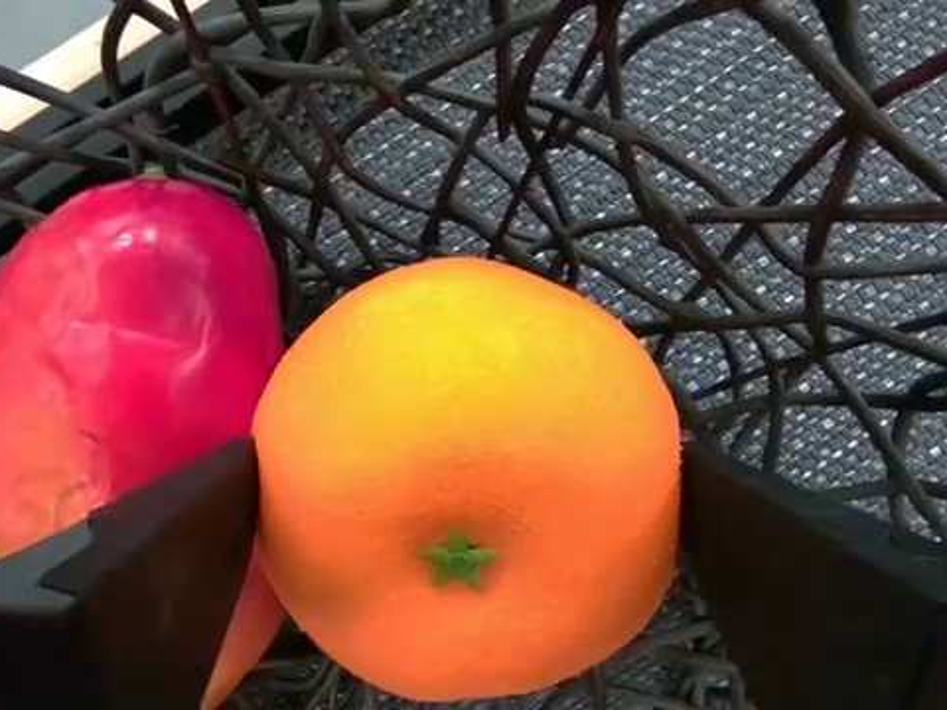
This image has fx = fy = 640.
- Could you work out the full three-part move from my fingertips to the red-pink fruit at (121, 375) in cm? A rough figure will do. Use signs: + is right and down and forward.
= -6, -1, +1
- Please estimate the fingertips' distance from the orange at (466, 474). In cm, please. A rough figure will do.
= 2
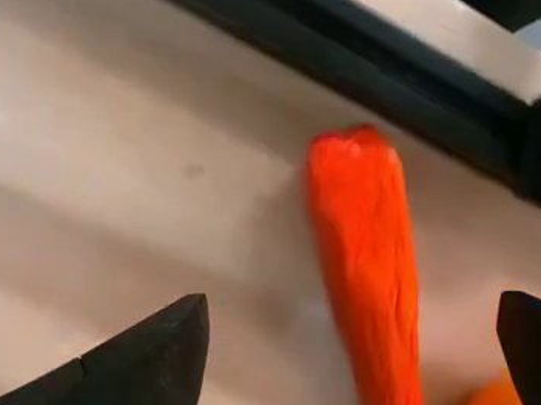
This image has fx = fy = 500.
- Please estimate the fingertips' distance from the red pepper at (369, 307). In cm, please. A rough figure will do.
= 3
